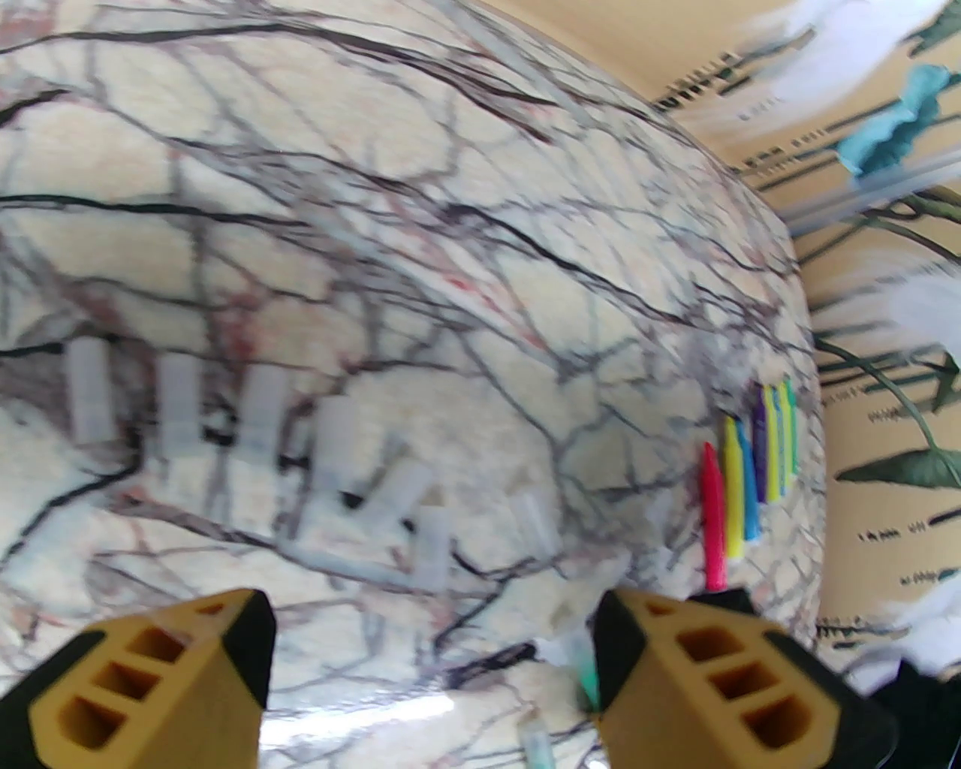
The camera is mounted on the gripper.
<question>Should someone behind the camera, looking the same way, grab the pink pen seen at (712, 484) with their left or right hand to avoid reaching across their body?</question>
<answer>right</answer>
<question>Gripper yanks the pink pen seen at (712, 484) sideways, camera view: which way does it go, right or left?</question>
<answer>left</answer>
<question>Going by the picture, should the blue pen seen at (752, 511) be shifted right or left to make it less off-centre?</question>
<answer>left</answer>
